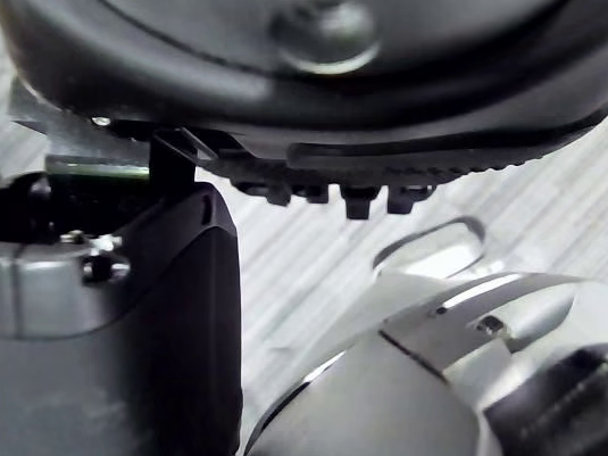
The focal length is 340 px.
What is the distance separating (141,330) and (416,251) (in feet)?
1.91

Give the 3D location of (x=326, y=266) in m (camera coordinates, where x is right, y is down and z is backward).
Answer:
(0.041, 0.070, -0.618)

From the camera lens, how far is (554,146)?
0.07m

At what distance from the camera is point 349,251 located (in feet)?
2.01

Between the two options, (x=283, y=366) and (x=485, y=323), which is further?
(x=283, y=366)

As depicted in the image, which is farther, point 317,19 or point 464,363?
point 464,363

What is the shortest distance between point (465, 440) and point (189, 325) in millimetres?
55

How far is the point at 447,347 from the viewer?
7.9 cm

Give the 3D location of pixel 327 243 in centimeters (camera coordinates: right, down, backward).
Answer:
(4.3, 2.9, -61.7)

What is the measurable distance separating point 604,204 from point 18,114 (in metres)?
0.73

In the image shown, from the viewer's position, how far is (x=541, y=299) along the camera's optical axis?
9.3 cm

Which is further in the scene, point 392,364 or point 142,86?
point 392,364

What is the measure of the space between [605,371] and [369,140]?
0.210 feet

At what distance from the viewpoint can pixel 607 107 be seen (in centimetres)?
6.5

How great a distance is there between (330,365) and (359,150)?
66 mm

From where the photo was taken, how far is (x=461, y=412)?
67 mm

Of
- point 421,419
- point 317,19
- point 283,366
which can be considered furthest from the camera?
point 283,366

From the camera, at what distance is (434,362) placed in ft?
0.25

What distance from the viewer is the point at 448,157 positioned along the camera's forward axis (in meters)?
0.07

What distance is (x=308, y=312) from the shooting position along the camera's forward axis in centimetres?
62.2

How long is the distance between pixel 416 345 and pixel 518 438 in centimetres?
2.8

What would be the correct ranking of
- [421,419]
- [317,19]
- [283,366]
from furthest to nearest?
[283,366] > [421,419] > [317,19]

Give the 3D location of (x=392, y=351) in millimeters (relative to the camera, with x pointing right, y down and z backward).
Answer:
(23, 32, -88)
